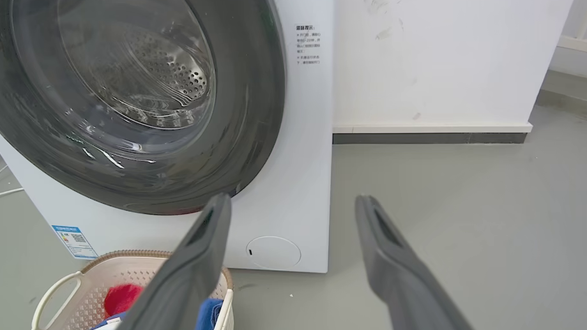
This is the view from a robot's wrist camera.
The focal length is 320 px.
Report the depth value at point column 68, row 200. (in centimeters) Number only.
60.3
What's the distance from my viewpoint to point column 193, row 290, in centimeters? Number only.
7.7
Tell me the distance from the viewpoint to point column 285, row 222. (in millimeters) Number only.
579
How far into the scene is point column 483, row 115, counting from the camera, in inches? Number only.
41.5
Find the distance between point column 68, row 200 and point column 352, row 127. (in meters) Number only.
0.839
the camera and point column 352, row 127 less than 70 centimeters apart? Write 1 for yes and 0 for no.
0
